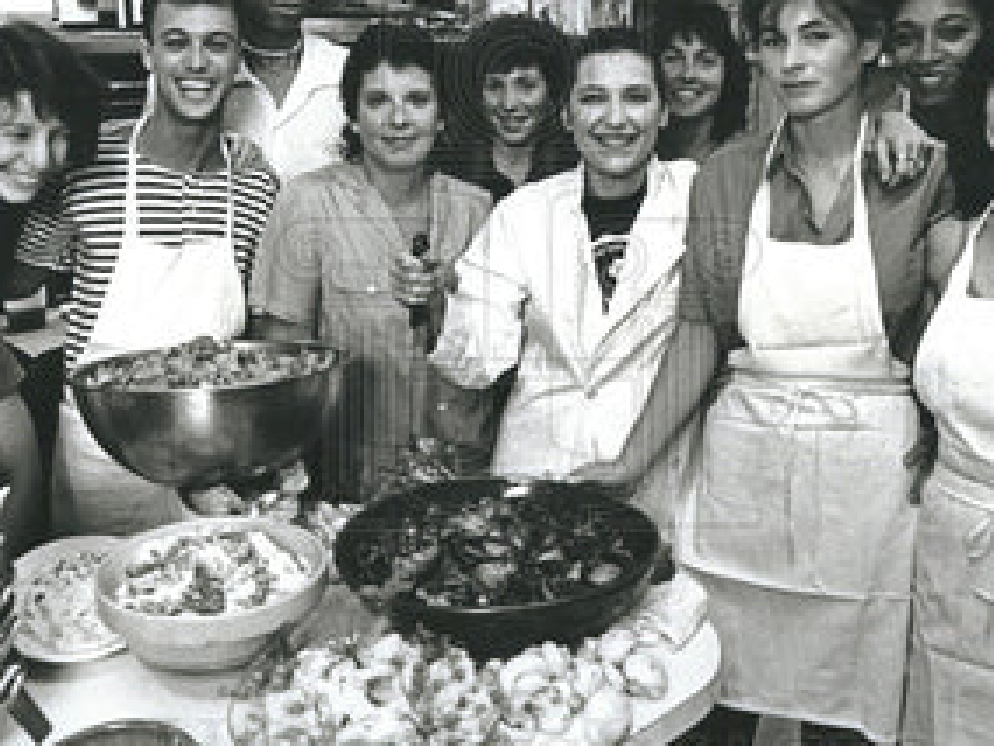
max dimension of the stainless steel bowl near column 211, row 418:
1.1 ft.
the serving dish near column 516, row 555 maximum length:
1.5 ft.
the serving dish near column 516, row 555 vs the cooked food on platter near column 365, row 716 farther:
The serving dish.
